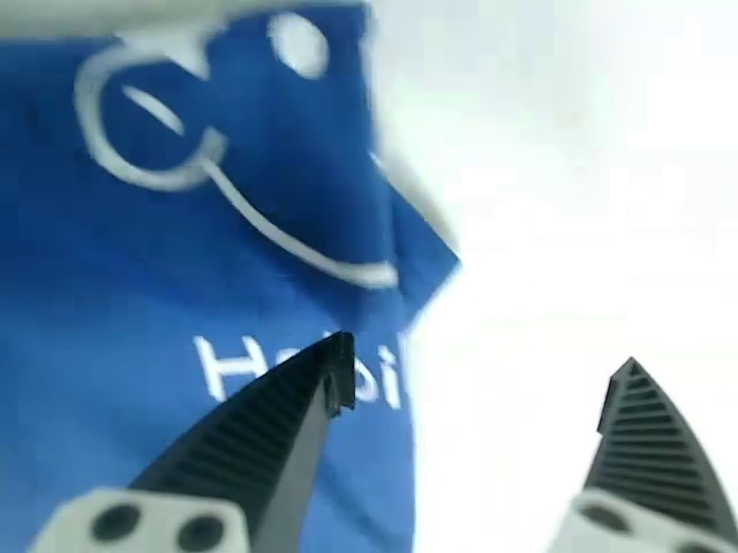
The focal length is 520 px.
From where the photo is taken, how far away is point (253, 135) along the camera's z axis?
0.474ft

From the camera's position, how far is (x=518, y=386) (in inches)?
7.15

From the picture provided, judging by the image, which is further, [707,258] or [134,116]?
[707,258]

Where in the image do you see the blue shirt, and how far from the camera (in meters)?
(174, 264), 0.153 meters

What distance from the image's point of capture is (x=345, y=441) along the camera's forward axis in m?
0.18

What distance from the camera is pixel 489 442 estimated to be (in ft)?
0.62

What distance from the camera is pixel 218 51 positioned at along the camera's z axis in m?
0.14

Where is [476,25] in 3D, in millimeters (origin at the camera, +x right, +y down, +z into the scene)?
(26, -67, 140)

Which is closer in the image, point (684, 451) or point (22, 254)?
point (684, 451)

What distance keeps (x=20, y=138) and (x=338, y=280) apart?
93mm

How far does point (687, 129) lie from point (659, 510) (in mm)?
121

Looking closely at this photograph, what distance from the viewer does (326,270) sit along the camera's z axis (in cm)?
15.9

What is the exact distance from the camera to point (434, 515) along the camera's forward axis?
197 millimetres

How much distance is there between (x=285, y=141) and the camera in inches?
5.72

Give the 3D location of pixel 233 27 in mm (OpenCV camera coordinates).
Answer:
(-38, -64, 134)

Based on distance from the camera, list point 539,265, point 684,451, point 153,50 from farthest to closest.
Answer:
point 539,265 > point 153,50 > point 684,451

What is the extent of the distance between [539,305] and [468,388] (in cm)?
3.7

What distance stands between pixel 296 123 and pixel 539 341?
0.345 ft
